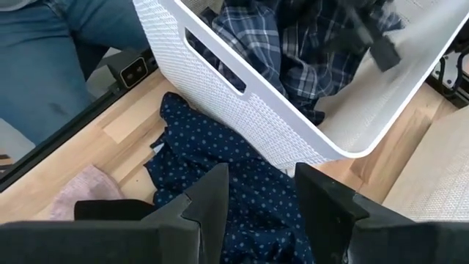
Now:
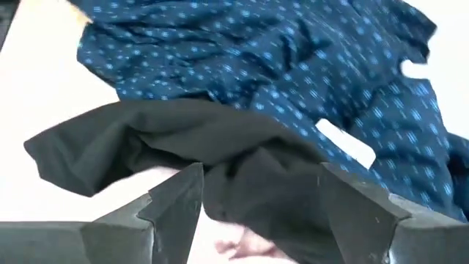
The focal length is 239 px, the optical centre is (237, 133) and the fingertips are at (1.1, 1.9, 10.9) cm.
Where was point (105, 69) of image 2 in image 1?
[157, 179]
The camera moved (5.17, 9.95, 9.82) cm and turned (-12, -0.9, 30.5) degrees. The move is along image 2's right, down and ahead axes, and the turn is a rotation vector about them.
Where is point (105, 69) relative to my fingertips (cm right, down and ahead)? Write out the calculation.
Same point in image 1: (157, 179)
Lens distortion: small
Corrected for the turn = (157, 179) rotated by (12, 0.9, -30.5) degrees = (184, 162)
Shift in y = 162 − 69 = 93 px
Pixels from centre = 162 − 133 = 29 px
Depth = (focal length × move down − pixels from centre × move ahead) / shift = (239 × 9.95 − 29 × 9.82) / 93 = (2378.05 − 284.78) / 93 = 2093.27 / 93 = 22.5 cm
Right of the camera = (x − centre x) × depth / focal length = (105 − 237) × 22.5 / 239 = -12.4 cm
Down from the camera = (y − centre y) × depth / focal length = (69 − 133) × 22.5 / 239 = -6.0 cm
Offset = (right, down, depth) − fingertips = (-12.4, -6.0, 22.5) − (1.1, 1.9, 10.9) = (-13.5, -7.9, 11.6) cm
Would closing now pinch that exact spot? no
